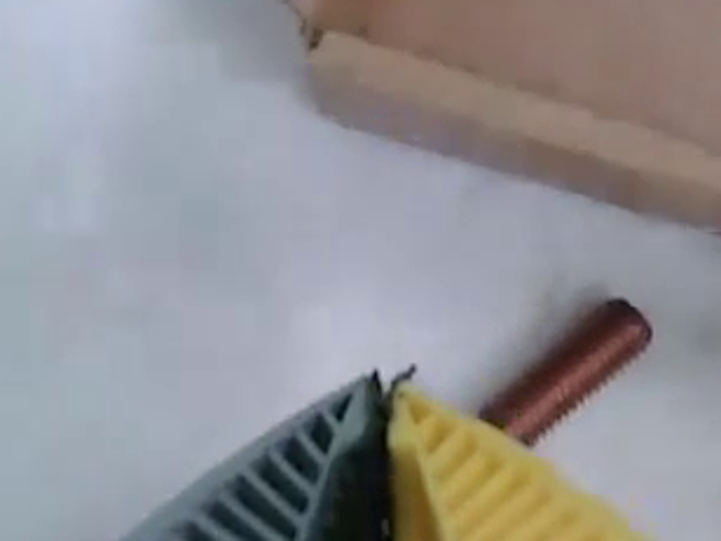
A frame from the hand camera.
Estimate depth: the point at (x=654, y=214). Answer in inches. 7.5
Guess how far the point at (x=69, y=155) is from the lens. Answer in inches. 6.9
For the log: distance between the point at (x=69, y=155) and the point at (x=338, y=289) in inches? 1.9
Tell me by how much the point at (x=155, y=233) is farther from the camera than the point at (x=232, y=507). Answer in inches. 2.7
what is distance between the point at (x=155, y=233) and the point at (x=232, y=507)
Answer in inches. 3.1
